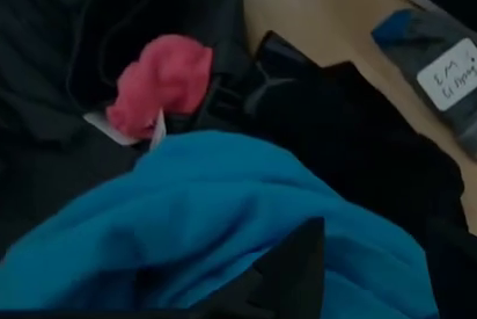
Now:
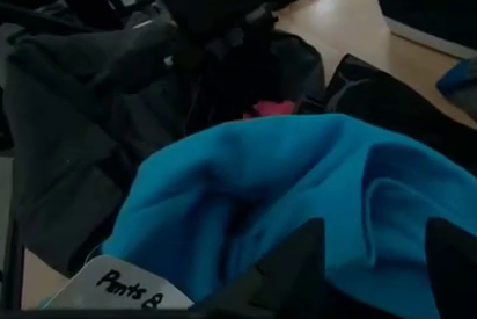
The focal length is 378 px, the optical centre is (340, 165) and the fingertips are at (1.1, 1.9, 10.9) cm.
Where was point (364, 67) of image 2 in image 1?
[289, 58]
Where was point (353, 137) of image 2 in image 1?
[274, 209]
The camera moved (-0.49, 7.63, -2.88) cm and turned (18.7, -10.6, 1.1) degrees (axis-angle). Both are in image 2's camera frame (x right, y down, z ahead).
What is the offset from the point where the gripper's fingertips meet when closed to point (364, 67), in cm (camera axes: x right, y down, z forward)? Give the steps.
In image 1: (289, 58)
Lens distortion: small
Corrected for the turn = (289, 58) rotated by (-18.7, 10.6, -1.1) degrees = (360, 185)
Shift in y = 185 − 67 = 118 px
Pixels from centre = 185 − 165 = 20 px
Depth = (focal length × move down − pixels from centre × move ahead) ÷ shift = (378 × 7.63 − 20 × (-2.88)) ÷ 118 = (2884.14 − (-57.6)) ÷ 118 = 2941.74 ÷ 118 = 24.9 cm
Right of the camera = (x − centre x) × depth ÷ focal length = (364 − 340) × 24.9 ÷ 378 = 1.6 cm
Down from the camera = (y − centre y) × depth ÷ focal length = (67 − 165) × 24.9 ÷ 378 = -6.5 cm
From the fingertips = (right, down, depth) − fingertips = (1.6, -6.5, 24.9) − (1.1, 1.9, 10.9) = (0.5, -8.4, 14.0) cm
Would closing now pinch that exact spot? no
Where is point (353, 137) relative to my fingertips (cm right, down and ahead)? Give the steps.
In image 1: (274, 209)
Lens distortion: small
Corrected for the turn = (274, 209) rotated by (-18.7, 10.6, -1.1) degrees = (344, 343)
Shift in y = 343 − 137 = 206 px
Pixels from centre = 343 − 165 = 178 px
Depth = (focal length × move down − pixels from centre × move ahead) ÷ shift = (378 × 7.63 − 178 × (-2.88)) ÷ 206 = (2884.14 − (-512.64)) ÷ 206 = 3396.78 ÷ 206 = 16.5 cm
Right of the camera = (x − centre x) × depth ÷ focal length = (353 − 340) × 16.5 ÷ 378 = 0.6 cm
Down from the camera = (y − centre y) × depth ÷ focal length = (137 − 165) × 16.5 ÷ 378 = -1.2 cm
From the fingertips = (right, down, depth) − fingertips = (0.6, -1.2, 16.5) − (1.1, 1.9, 10.9) = (-0.5, -3.1, 5.6) cm
Would closing now pinch that exact spot? no
